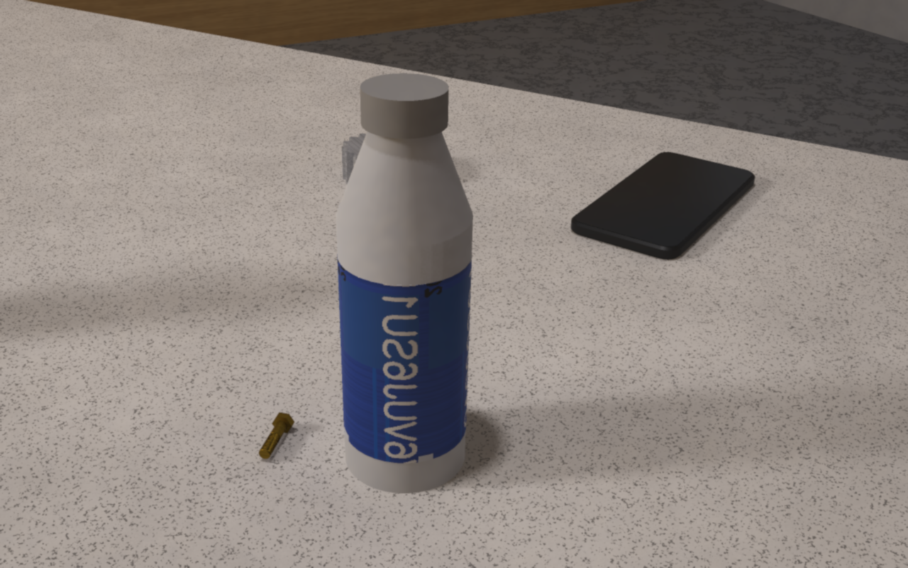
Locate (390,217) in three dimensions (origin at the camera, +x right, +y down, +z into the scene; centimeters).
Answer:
(-2.1, -2.2, 33.8)

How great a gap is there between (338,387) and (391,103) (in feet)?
0.56

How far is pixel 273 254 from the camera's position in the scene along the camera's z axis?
56.7cm

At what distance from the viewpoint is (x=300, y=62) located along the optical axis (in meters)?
0.89

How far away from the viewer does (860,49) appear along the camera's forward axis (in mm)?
3675

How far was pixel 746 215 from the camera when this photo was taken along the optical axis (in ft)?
2.06

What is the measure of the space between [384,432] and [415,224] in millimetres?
87

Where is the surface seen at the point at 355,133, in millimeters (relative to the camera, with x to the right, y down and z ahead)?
(-73, -111, 740)

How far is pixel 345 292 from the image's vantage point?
0.36m

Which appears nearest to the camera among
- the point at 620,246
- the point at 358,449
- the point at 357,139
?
the point at 358,449

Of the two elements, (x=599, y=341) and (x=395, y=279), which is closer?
(x=395, y=279)

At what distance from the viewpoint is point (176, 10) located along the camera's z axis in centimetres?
331.6

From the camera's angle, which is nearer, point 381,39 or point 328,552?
point 328,552

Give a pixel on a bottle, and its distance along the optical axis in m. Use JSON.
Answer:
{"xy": [404, 291], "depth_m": 0.348}

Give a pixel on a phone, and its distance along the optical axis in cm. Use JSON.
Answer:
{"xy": [663, 204], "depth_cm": 61.9}

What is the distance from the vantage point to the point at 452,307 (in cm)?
36.0

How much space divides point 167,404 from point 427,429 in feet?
0.43

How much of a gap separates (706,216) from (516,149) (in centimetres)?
16.6

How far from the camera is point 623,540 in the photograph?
0.37 meters
